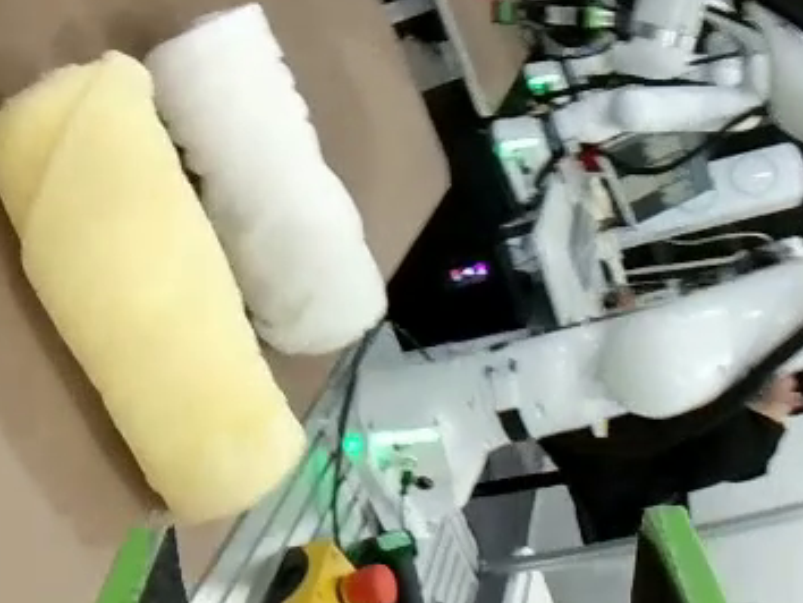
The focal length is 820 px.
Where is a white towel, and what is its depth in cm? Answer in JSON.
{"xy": [266, 182], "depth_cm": 45.9}
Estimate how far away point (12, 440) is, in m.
0.321
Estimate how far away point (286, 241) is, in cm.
47.0
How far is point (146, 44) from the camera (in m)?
0.478
